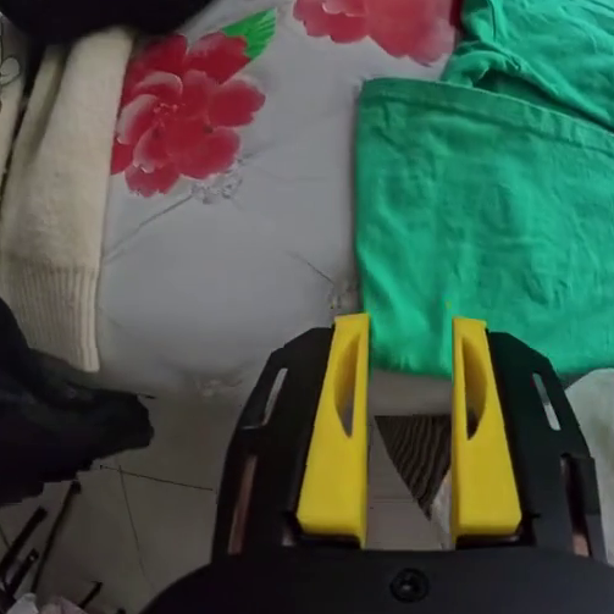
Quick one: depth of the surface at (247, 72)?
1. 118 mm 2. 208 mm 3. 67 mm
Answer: 2
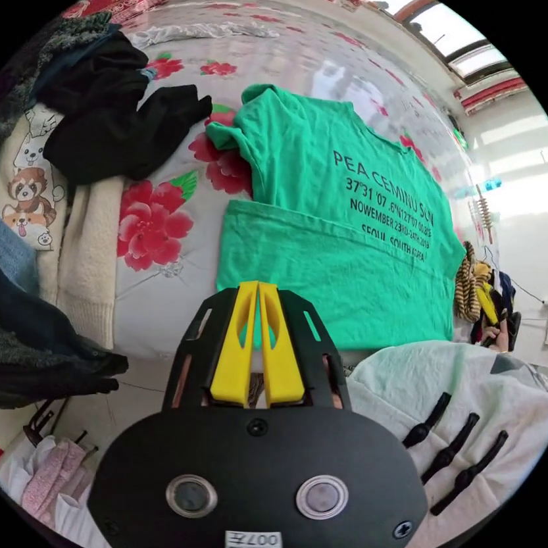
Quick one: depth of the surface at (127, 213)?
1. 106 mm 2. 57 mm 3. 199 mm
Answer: 3
